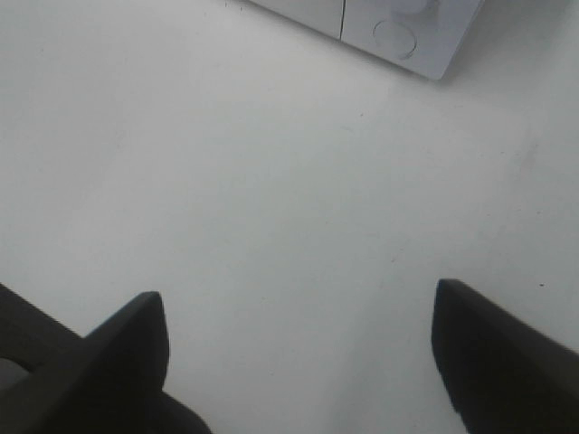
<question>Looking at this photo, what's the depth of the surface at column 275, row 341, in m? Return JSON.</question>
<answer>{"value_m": 0.329}</answer>
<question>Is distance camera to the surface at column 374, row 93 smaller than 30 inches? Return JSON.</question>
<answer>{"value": true}</answer>
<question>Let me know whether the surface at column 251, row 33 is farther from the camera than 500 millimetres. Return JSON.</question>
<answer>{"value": false}</answer>
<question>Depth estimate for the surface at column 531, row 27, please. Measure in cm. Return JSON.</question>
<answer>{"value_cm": 40.5}</answer>
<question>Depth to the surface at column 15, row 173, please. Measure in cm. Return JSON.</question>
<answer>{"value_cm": 37.4}</answer>
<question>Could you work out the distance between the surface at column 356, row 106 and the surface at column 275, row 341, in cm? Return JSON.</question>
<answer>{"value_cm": 20.3}</answer>
